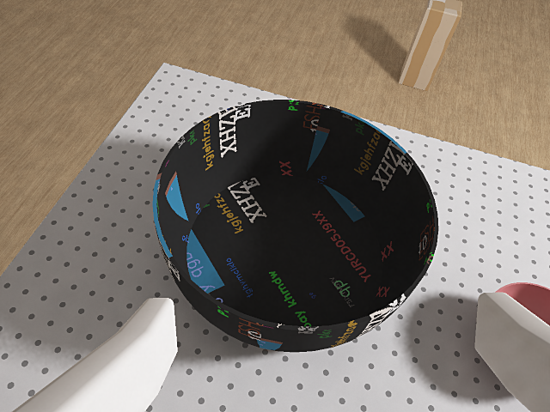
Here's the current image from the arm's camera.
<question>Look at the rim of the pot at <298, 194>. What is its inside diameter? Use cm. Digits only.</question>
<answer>19.4</answer>
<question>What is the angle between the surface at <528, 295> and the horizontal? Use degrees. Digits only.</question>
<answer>66</answer>
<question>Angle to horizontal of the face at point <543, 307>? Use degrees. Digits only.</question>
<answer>56</answer>
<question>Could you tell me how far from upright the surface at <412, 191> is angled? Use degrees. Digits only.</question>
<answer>2</answer>
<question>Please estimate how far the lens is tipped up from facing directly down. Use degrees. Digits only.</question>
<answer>37</answer>
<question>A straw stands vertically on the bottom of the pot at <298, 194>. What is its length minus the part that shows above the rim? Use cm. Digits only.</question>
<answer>7.5</answer>
